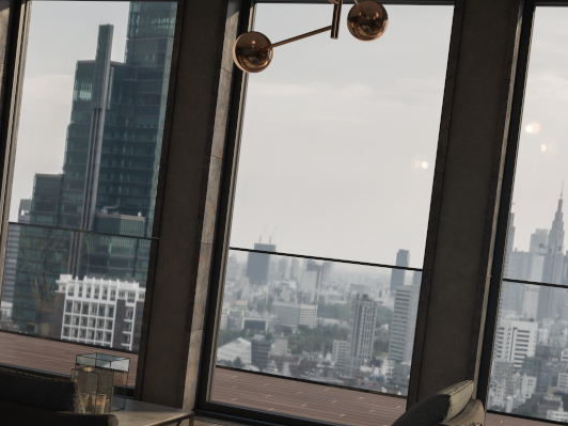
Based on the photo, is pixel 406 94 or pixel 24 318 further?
pixel 24 318

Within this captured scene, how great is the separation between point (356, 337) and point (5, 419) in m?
3.92

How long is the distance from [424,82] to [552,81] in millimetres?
802

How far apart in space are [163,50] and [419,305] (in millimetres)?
2630

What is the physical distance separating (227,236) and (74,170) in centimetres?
137

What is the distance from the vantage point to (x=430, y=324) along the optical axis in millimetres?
5905

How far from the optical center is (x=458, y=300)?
5861mm

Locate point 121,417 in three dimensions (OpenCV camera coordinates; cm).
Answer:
(-79, 99, 447)

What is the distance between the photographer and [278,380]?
647 cm

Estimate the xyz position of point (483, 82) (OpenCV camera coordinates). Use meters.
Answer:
(1.22, -0.79, 5.92)

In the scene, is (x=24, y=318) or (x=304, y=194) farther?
(x=24, y=318)

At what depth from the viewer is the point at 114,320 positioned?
22.7 feet

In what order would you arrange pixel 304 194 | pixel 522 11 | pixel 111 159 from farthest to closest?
pixel 111 159 > pixel 304 194 > pixel 522 11

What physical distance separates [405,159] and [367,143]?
0.91ft

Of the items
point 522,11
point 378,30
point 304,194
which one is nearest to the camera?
point 378,30

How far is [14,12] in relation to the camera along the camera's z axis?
7348mm

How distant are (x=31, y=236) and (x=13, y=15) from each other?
5.66 feet

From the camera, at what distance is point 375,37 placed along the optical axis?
14.5ft

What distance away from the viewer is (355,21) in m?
4.40

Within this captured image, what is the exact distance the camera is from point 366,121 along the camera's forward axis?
21.1 ft

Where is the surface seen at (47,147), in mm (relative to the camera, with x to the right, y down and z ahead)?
(-1816, -499, 7211)

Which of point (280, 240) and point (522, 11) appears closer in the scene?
point (522, 11)

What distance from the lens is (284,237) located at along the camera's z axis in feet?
21.5
